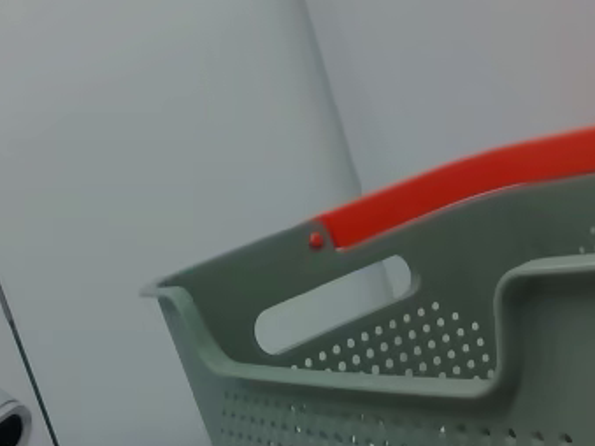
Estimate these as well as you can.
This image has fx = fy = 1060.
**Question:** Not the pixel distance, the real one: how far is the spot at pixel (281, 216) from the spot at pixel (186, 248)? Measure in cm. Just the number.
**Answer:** 9

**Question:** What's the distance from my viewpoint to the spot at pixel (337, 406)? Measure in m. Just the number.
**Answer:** 0.38

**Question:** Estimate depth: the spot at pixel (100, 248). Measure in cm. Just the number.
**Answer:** 89

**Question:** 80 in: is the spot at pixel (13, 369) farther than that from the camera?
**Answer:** no

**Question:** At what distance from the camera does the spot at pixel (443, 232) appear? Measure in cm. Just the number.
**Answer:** 63

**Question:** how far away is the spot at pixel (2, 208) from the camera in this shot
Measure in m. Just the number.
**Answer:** 0.85

